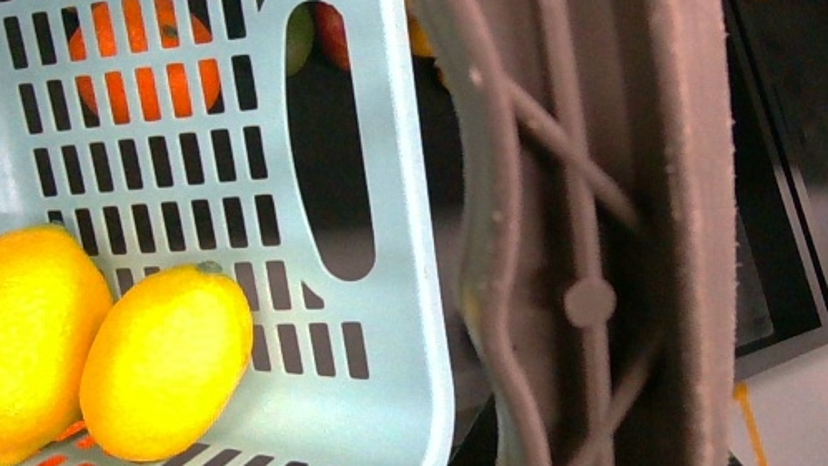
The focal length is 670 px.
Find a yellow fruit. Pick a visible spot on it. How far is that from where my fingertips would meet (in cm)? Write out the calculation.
Where the fingertips would meet: pixel (570, 361), depth: about 10.2 cm
Yellow fruit: pixel (172, 347), depth: about 24.7 cm
Ahead = object depth - fingertip depth = 24.7 - 10.2 = 14.5 cm
Right of the fingertips: about -13.6 cm
Down from the fingertips: about 2.6 cm
Total distance = sqrt(ahead^2 + right^2 + down^2) = sqrt(14.5^2 + (-13.6)^2 + 2.6^2) = 20.0 cm
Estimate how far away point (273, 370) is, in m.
0.278
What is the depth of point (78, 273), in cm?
26.8
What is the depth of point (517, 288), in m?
0.071
